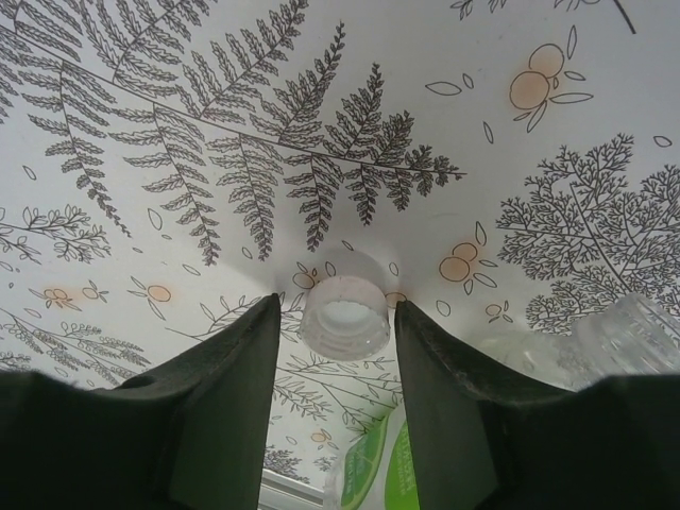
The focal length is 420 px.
The distance between the lens and the white cap at (343,317) is 144 mm.
From where the picture was taken, the spot at pixel (180,242) is about 144 mm away.
Given the spot at pixel (315,486) and the spot at pixel (381,183), the farther one from the lens is the spot at pixel (315,486).
The estimated depth of the spot at pixel (419,141) from the camera is 118 mm.
The spot at pixel (419,141) and the white cap at (343,317) are 63 mm apart.
Behind the spot at pixel (619,384), at a greater camera distance, sits the spot at pixel (418,66), by 72 mm.
The distance from the spot at pixel (381,183) to the spot at pixel (367,238) is 20 mm.
